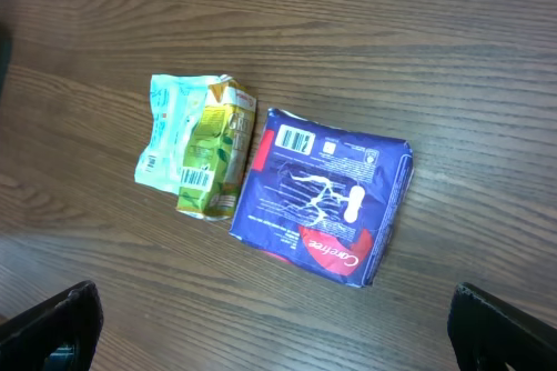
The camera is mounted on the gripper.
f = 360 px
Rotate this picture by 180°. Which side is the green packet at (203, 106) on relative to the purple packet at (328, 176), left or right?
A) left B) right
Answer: B
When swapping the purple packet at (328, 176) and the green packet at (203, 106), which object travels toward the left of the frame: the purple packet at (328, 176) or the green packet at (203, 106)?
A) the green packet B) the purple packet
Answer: B
